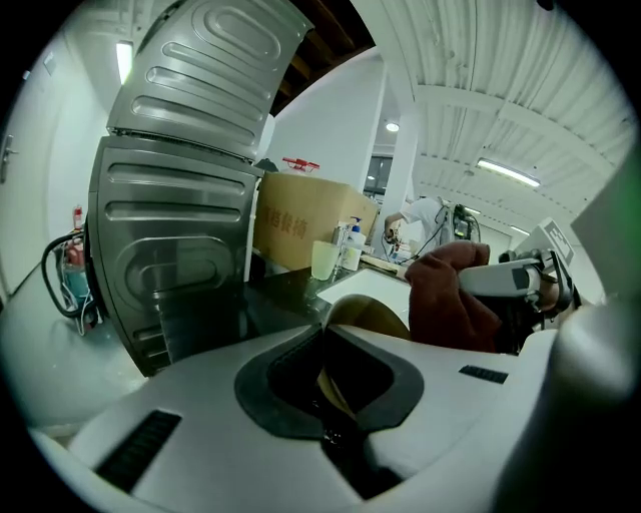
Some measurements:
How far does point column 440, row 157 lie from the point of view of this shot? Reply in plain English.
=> Point column 440, row 157 is at a depth of 247.5 centimeters.
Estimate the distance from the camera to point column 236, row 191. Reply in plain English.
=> Measured from the camera, point column 236, row 191 is 46.0 centimeters away.
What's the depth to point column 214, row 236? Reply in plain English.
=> The scene depth at point column 214, row 236 is 45.0 centimeters.
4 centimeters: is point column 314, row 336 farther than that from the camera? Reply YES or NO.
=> YES
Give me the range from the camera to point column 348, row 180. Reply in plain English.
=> The scene depth at point column 348, row 180 is 113.2 centimeters.
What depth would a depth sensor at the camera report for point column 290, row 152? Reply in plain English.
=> The distance between the lens and point column 290, row 152 is 140.9 centimeters.
